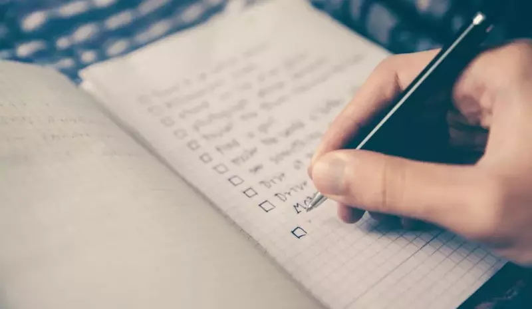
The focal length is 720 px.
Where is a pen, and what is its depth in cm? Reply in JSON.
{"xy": [430, 78], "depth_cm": 30.2}
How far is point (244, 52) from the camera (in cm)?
41.9
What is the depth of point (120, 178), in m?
0.302
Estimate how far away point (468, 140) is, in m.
0.326
